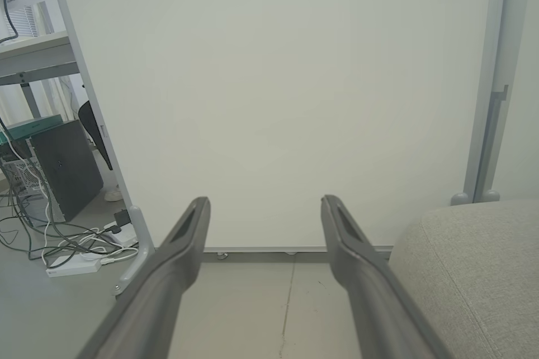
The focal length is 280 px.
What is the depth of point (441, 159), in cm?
66.6
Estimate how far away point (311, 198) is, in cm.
75.9
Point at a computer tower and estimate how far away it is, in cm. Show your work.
Location: (57, 150)
Endpoints: (36, 133), (68, 221)
Span in the image = √((68 - 36)² + (221 - 133)²) = 94 px
Actual span ≈ 44.8 cm
Distance from the camera = focal length · actual span / span in the image = 280 · 44.8 / 94 = 133.4 cm
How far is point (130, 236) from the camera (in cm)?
110.7
